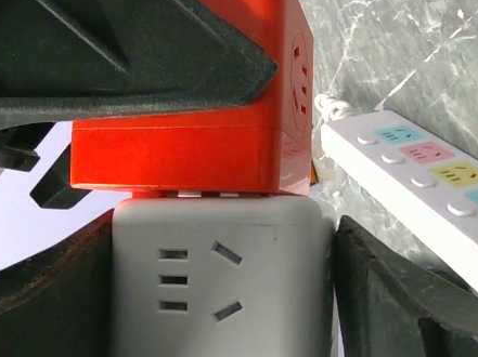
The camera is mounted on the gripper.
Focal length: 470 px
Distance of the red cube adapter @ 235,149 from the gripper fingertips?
4.0 cm

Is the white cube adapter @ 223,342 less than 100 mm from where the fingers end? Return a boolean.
True

